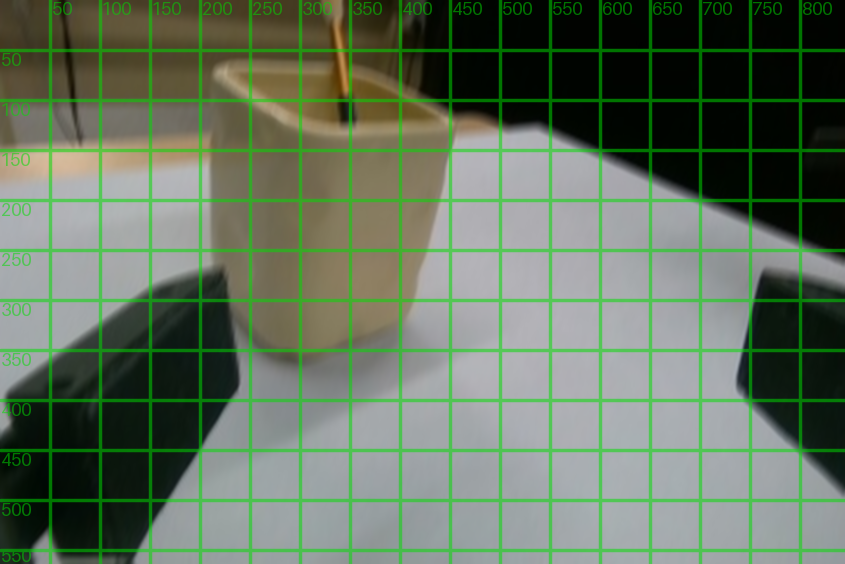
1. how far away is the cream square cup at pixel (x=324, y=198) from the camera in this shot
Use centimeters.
18.8
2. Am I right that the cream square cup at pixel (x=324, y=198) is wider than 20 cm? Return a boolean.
false
